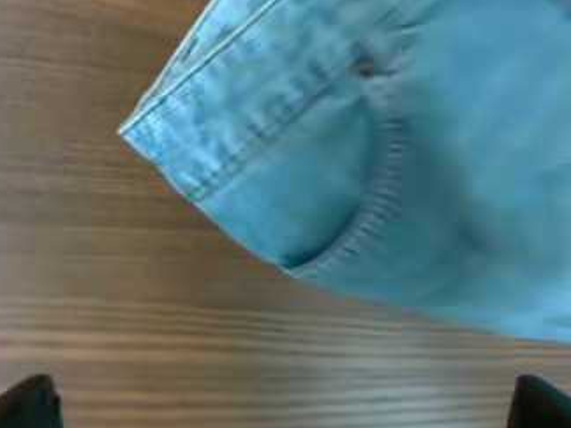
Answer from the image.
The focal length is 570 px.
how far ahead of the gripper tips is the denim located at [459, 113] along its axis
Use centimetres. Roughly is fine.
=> 20
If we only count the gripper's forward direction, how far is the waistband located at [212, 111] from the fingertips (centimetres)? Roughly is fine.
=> 16
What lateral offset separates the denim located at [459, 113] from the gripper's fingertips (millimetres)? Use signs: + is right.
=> 83
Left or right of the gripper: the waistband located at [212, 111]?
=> left
